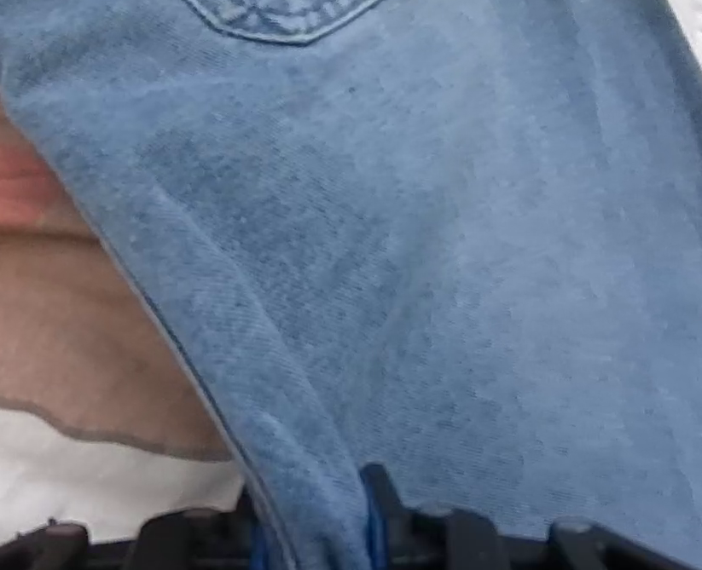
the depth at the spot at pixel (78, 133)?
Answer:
124mm
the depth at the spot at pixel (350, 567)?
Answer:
110mm
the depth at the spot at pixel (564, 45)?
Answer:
229mm
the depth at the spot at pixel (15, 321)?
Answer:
169mm
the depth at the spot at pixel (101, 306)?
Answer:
178mm
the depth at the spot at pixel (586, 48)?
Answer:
235mm
